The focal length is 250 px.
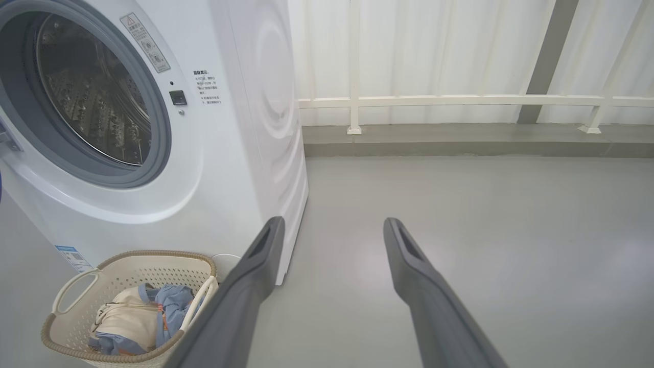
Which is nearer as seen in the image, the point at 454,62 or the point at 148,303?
the point at 148,303

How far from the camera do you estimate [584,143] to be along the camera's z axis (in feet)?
3.224

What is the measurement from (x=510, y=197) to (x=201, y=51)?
0.963m

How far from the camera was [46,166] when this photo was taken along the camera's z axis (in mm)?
473

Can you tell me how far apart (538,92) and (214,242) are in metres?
1.360

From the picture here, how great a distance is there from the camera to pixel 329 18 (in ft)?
3.338

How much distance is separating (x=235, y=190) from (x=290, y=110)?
30.4 centimetres

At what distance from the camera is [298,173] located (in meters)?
0.761

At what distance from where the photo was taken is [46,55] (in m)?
0.445

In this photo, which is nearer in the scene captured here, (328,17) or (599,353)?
(599,353)

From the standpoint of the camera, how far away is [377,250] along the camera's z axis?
69.0 centimetres

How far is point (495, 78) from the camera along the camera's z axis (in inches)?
41.94

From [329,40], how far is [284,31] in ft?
1.798

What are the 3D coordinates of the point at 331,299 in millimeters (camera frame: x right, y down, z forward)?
(12, 261, 578)

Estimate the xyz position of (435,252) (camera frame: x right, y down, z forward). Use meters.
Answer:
(0.290, 0.179, 0.672)

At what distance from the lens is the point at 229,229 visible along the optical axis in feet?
1.641

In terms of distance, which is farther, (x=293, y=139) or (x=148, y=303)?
(x=293, y=139)

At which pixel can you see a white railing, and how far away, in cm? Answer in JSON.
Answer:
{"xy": [459, 100], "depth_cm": 109.1}
